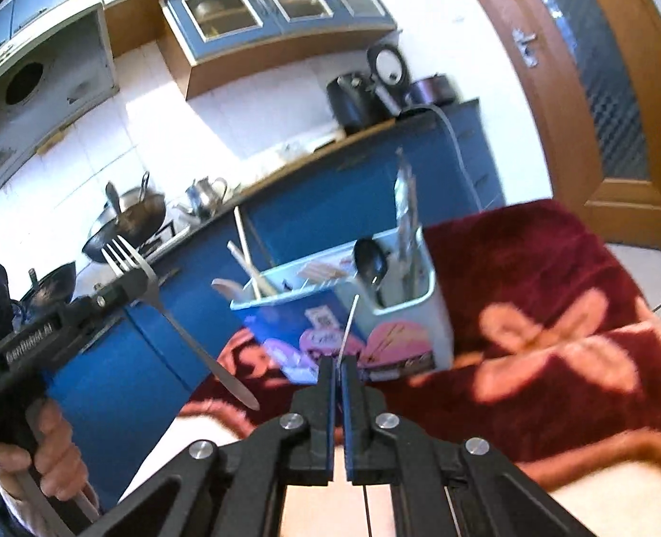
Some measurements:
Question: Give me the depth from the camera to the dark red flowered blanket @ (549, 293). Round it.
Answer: About 0.23 m

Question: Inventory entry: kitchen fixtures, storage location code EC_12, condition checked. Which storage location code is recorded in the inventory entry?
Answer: The recorded storage location code is EC_12.

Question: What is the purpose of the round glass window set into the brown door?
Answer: The door's glass panel is not round.

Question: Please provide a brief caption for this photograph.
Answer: Robotic gripper facing a kitchen scene

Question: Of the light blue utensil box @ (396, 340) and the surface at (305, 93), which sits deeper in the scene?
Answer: The surface at (305, 93)

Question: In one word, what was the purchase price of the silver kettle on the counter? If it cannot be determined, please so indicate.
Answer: Indeterminable

